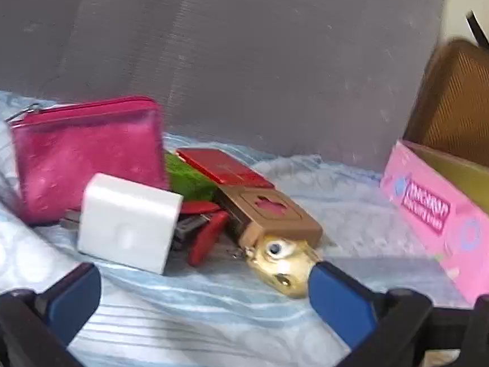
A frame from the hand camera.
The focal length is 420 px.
In the picture, would the brown box at pixel <257, 212> be moved right or left to get to the white block at pixel <126, 225>? Return JSON. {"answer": "left"}
Would a finger opening of 0.069 m be too small for the white block at pixel <126, 225>? Return JSON. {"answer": false}
